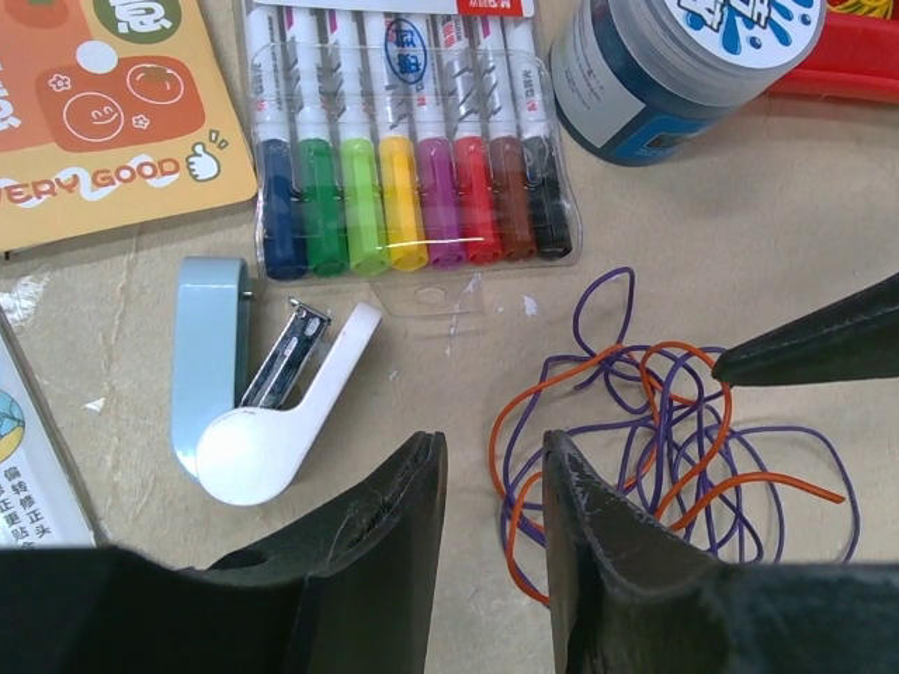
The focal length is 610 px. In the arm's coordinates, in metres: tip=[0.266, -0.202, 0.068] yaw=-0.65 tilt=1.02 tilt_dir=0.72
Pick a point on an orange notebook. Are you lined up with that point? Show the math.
Orange notebook: pixel (87, 143)
Spot straight below the gripper: (448, 442)
Offset right in the picture ≈ -0.107 m
Offset up in the picture ≈ 0.082 m
Picture right, in the arm's axes = (cos(yaw), sin(yaw)) = (cos(-0.65), sin(-0.65)) = (0.796, -0.605)
Picture up, in the arm's axes = (-sin(yaw), cos(yaw)) = (0.605, 0.796)
Move = offset right × picture right + offset up × picture up = -0.107 × (0.796, -0.605) + 0.082 × (0.605, 0.796) = (-0.036, 0.130) m
New position = tip + move = (0.266, -0.202) + (-0.036, 0.130) = (0.230, -0.072) m
Distance to move = √((-0.036)² + 0.130²) = 0.135 m
Lined up (within 0.02 m)? 0.135 ≥ 0.02, so no
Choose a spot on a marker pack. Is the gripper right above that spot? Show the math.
Marker pack: pixel (413, 183)
Spot straight below the gripper: (448, 442)
Offset right in the picture ≈ -0.016 m
Offset up in the picture ≈ 0.082 m
Picture right, in the arm's axes = (cos(yaw), sin(yaw)) = (cos(-0.65), sin(-0.65)) = (0.796, -0.605)
Picture up, in the arm's axes = (-sin(yaw), cos(yaw)) = (0.605, 0.796)
Move = offset right × picture right + offset up × picture up = -0.016 × (0.796, -0.605) + 0.082 × (0.605, 0.796) = (0.037, 0.075) m
New position = tip + move = (0.266, -0.202) + (0.037, 0.075) = (0.303, -0.127) m
Distance to move = √(0.037² + 0.075²) = 0.084 m
Lined up (within 0.02 m)? 0.084 ≥ 0.02, so no
